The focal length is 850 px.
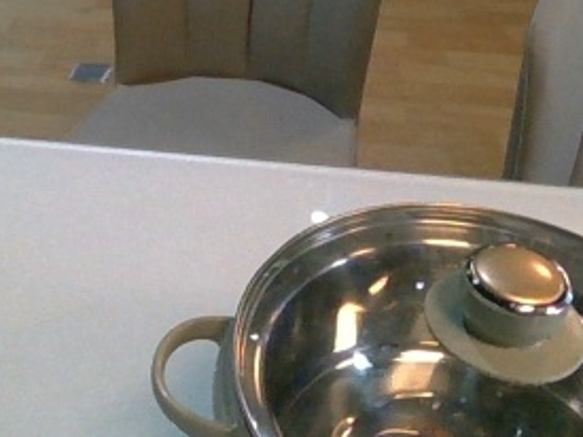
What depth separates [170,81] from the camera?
5.101 ft

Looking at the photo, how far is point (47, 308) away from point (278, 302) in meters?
0.259

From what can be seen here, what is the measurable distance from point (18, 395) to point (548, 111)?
0.778m

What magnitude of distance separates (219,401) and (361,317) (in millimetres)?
106

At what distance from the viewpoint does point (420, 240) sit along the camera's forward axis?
47.8 centimetres

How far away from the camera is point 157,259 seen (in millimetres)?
676

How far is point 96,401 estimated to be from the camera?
0.545 metres

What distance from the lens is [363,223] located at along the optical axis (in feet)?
1.555

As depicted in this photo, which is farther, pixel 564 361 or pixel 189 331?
pixel 189 331

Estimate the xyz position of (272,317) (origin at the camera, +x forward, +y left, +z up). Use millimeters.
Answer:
(421, 10, -48)

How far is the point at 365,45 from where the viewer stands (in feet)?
4.487

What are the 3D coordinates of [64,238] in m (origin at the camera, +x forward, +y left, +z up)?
(0.689, 0.187, -0.017)

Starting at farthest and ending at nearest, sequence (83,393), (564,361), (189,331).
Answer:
(83,393) > (189,331) > (564,361)

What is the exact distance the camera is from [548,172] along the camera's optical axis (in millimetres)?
1179

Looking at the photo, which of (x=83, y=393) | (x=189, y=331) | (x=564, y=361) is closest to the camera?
(x=564, y=361)

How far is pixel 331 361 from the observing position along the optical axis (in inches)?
18.01

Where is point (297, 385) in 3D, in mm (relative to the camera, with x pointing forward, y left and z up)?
(442, -2, -84)

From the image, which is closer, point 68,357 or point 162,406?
point 162,406

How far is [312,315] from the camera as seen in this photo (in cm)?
45.1

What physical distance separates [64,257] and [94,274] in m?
0.034

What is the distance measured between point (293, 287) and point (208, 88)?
3.786 feet

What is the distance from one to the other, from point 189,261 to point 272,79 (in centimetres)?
88.0
